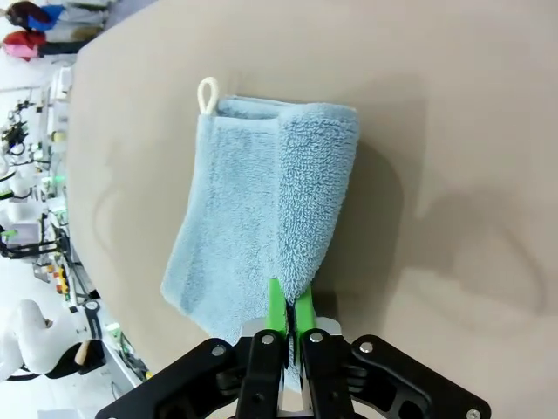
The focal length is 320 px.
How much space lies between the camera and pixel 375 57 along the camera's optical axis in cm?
16.7

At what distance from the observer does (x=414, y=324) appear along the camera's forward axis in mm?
170

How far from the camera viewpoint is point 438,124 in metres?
0.15

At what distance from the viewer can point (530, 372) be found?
4.73 inches

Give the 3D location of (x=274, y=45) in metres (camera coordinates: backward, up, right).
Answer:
(-0.218, 0.129, -0.005)

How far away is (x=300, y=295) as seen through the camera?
135 mm

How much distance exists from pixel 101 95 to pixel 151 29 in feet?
0.78

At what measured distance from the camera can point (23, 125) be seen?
4.977ft

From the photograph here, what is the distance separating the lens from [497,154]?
0.13 m

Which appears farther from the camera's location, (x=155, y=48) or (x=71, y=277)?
(x=71, y=277)

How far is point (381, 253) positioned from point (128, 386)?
46.03 inches

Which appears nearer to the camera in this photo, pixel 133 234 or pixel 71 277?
pixel 133 234

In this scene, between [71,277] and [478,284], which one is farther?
[71,277]

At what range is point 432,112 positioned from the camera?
150 millimetres

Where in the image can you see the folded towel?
[261, 218]

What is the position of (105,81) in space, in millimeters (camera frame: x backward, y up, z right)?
(-497, 252, -330)

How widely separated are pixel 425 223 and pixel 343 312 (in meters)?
0.08

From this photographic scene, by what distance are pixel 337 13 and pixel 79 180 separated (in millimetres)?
749
